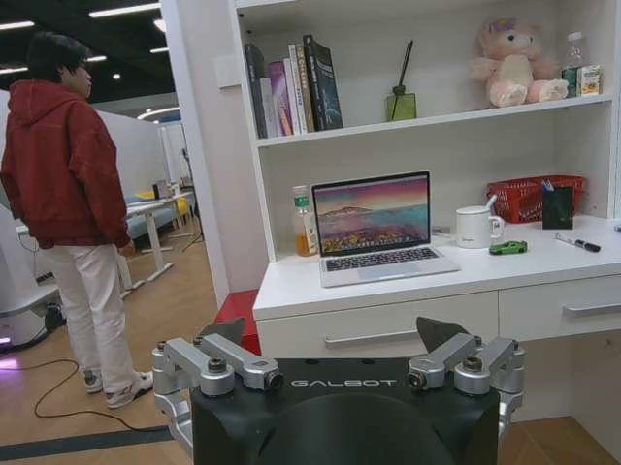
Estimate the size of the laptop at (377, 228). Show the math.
Actual span ≈ 29.4 cm
Endpoints: (318, 236), (429, 222)
Apparent span = sqrt((429 - 318)^2 + (236 - 222)^2) = 112 px
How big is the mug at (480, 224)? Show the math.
Actual span ≈ 10.4 cm
Endpoints: (480, 206), (480, 247)
Apparent span = 247 - 206 = 41 px
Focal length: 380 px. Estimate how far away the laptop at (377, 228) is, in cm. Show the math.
Distance from the camera = focal length * actual span / apparent span = 380 * 29.4 / 112 = 99.8 cm
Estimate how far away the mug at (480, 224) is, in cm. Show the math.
Distance from the camera = focal length * actual span / apparent span = 380 * 10.4 / 41 = 96.4 cm
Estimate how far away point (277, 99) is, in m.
1.07
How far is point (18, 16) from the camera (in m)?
5.03
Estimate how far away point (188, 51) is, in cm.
121.1
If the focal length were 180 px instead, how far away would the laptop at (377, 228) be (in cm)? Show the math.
Distance from the camera = focal length * actual span / apparent span = 180 * 29.4 / 112 = 47.2 cm
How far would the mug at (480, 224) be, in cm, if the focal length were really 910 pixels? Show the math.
Distance from the camera = focal length * actual span / apparent span = 910 * 10.4 / 41 = 230.8 cm
